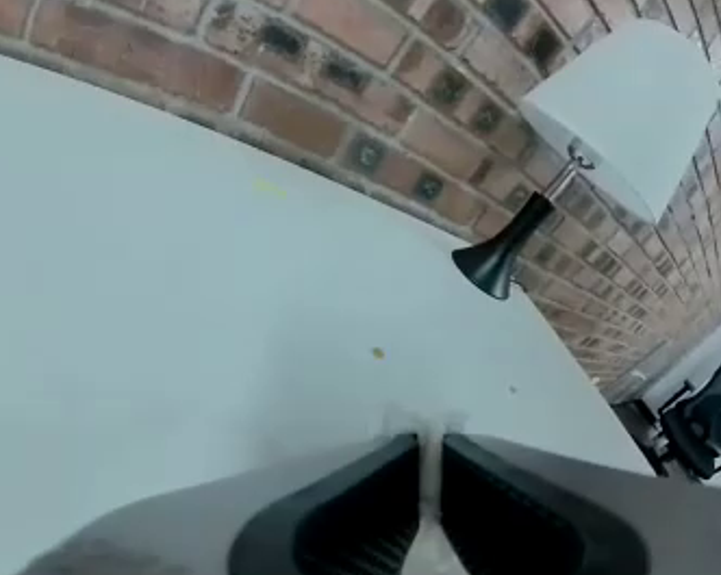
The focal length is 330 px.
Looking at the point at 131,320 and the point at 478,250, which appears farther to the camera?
the point at 478,250

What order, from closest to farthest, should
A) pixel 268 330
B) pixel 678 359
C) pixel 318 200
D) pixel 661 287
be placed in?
pixel 268 330 → pixel 318 200 → pixel 661 287 → pixel 678 359

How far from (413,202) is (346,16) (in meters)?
0.25

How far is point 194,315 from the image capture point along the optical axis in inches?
6.40

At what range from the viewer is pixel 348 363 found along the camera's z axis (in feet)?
0.63

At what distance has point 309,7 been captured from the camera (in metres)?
0.26

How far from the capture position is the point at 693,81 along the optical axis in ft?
0.60

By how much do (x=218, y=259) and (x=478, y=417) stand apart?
0.20m

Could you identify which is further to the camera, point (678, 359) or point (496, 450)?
point (678, 359)

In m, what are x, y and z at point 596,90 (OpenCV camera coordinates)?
(0.218, -0.190, 0.230)

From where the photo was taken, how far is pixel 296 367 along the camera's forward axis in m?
0.17

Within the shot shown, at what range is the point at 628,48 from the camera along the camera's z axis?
8.37 inches

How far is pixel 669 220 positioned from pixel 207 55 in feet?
3.33

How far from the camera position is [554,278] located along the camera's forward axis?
0.65 meters

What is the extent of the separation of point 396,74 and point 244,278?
0.923ft

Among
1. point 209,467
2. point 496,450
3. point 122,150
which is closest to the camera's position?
point 496,450

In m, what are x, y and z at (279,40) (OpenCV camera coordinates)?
(-0.089, -0.243, 0.279)

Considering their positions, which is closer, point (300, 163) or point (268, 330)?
point (268, 330)

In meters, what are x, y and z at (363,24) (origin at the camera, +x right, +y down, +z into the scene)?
(-0.006, -0.267, 0.280)

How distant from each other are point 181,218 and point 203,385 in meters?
0.12

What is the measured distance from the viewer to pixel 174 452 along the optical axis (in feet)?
0.37

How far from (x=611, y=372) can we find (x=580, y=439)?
5.074 feet

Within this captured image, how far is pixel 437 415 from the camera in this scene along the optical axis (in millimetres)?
194
